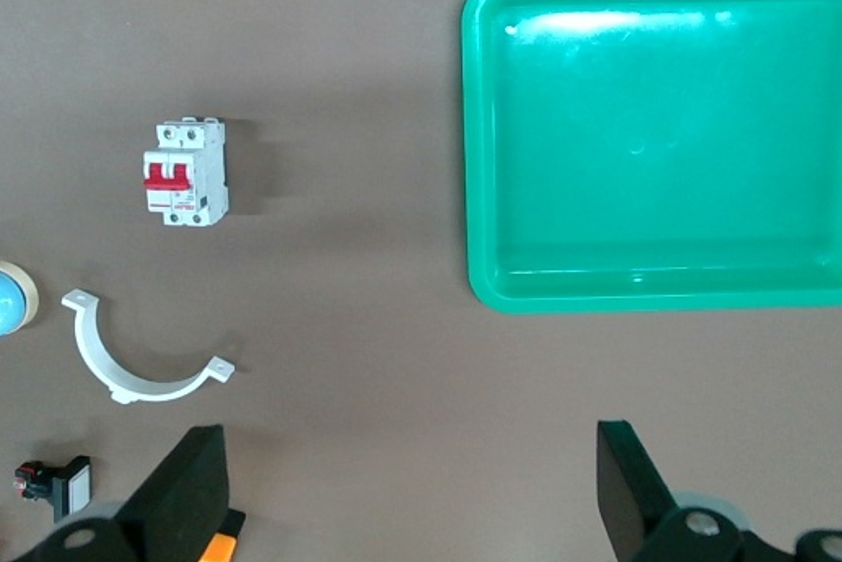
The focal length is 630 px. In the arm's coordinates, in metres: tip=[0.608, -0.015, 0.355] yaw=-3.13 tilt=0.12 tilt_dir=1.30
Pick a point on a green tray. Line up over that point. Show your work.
Green tray: at (491, 136)
Where the gripper would land: (450, 175)
Offset right in the picture ≈ 0.032 m
Offset up in the picture ≈ 0.034 m
Picture right, in the arm's axes = (cos(yaw), sin(yaw)) = (cos(-3.13), sin(-3.13)) = (-1.000, -0.012)
Picture up, in the arm's axes = (-sin(yaw), cos(yaw)) = (0.012, -1.000)
Move = offset right · picture right + offset up · picture up = 0.032 · (-1.000, -0.012) + 0.034 · (0.012, -1.000) = (-0.032, -0.034) m
New position = tip + move = (0.608, -0.015) + (-0.032, -0.034) = (0.576, -0.049) m
Distance to move = √((-0.032)² + (-0.034)²) = 0.047 m
Lined up to begin with (within 0.02 m)? 0.047 ≥ 0.02, so no
